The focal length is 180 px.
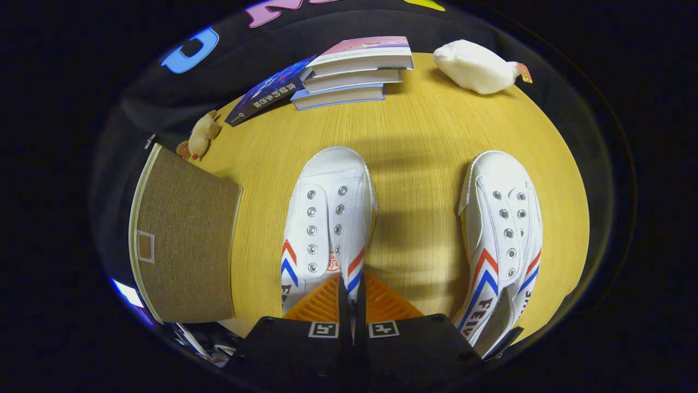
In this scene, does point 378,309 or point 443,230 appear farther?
point 443,230

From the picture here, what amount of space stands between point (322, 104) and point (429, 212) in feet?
0.914

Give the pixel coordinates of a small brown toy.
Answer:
[203, 135]

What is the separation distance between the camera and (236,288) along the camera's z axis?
0.197 metres

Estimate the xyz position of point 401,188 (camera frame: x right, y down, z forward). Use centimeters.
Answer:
(5.3, -1.9, 18.9)

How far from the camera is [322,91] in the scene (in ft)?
0.802

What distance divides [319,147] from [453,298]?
27.3cm

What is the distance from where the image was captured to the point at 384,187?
19.5 cm

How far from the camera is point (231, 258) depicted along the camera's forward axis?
0.217m

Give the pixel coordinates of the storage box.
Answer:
(185, 240)

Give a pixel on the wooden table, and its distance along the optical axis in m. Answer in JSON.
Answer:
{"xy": [420, 142], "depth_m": 0.206}

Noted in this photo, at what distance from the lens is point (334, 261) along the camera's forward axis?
141mm

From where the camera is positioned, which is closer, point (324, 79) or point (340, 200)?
point (340, 200)

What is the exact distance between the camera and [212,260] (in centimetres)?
18.1

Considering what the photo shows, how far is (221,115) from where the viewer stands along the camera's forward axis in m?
0.460

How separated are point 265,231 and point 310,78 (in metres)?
0.285

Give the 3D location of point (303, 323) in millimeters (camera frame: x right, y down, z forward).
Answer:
(-24, 66, 65)

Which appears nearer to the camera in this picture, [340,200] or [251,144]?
[340,200]

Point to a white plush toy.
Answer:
[477,66]

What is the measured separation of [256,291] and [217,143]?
1.481 ft

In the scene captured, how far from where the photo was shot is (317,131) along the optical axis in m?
0.261
